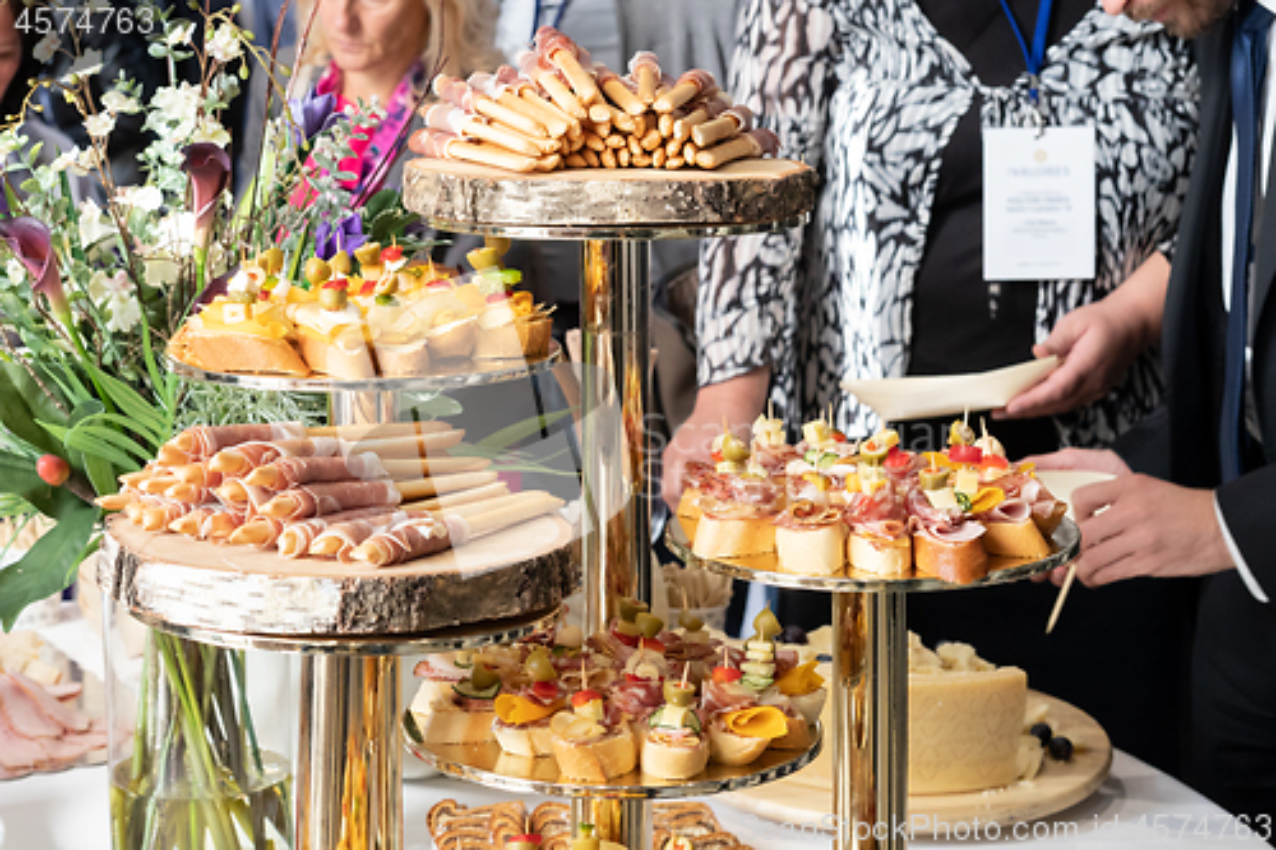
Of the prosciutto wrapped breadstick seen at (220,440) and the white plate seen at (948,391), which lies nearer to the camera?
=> Going with the prosciutto wrapped breadstick.
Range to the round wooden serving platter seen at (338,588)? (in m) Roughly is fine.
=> 1.11 m.
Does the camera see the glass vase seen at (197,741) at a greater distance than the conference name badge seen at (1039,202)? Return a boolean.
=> false
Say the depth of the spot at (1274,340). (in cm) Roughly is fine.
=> Around 218 cm.
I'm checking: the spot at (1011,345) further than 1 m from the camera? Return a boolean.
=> true
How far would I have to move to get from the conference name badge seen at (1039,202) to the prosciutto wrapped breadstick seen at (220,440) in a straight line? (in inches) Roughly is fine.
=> Around 50 in, point to point.
